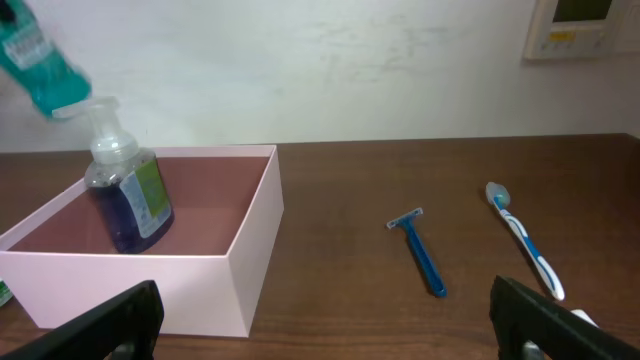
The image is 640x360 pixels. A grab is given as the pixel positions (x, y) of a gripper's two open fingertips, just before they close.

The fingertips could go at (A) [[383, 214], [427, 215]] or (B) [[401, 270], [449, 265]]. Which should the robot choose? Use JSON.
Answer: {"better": "B", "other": "slips"}

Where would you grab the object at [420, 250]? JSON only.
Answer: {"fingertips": [[401, 250], [433, 251]]}

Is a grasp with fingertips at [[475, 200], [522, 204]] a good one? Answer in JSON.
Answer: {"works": false, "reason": "off_balance"}

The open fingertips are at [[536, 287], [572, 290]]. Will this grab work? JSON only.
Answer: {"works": false, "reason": "off_balance"}

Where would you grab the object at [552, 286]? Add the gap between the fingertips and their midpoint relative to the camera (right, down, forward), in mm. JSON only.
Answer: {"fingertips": [[503, 234], [531, 235]], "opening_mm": 31, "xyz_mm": [226, 64, 364]}

